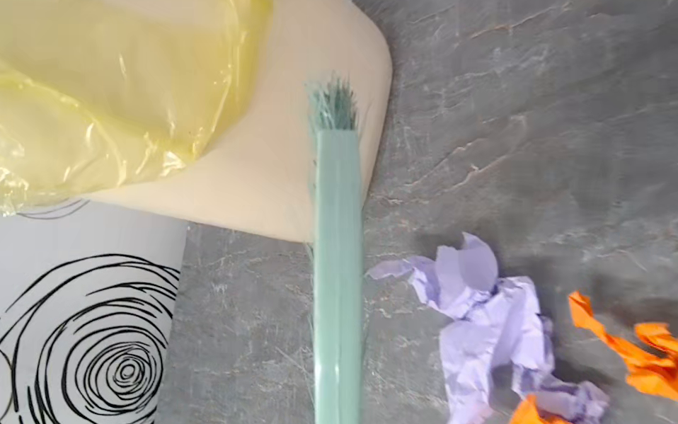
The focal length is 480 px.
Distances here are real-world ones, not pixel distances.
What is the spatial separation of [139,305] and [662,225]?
616mm

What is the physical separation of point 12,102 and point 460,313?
0.257 metres

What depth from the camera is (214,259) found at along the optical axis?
0.563 m

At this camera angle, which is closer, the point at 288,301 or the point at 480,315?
the point at 480,315

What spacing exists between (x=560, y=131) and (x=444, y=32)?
0.129m

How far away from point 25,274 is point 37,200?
35.7 centimetres

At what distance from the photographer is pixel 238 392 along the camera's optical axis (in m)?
0.473

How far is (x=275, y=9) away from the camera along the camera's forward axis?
29.8 centimetres

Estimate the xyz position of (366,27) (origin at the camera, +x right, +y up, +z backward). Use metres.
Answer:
(0.020, 0.127, -0.383)

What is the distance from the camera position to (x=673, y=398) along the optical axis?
0.213 metres

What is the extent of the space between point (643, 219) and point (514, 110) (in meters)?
0.106

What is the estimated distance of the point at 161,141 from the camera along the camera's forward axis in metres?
0.258

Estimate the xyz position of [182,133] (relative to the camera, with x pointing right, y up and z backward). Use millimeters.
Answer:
(-84, 37, -263)

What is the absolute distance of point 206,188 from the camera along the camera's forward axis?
30.5 cm

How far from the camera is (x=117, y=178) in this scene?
26.6 cm

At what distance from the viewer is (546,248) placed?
0.940 ft

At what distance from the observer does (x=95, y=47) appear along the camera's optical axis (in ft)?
0.753

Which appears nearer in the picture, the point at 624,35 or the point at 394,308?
the point at 624,35

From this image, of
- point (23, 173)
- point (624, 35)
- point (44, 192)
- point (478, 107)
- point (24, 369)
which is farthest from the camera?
point (24, 369)

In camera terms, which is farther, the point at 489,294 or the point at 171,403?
the point at 171,403

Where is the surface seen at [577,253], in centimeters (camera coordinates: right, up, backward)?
(13.7, -2.4, -27.3)

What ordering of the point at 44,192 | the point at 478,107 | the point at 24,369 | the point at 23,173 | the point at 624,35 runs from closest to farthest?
1. the point at 23,173
2. the point at 44,192
3. the point at 624,35
4. the point at 478,107
5. the point at 24,369

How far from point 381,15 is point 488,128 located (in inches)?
6.43
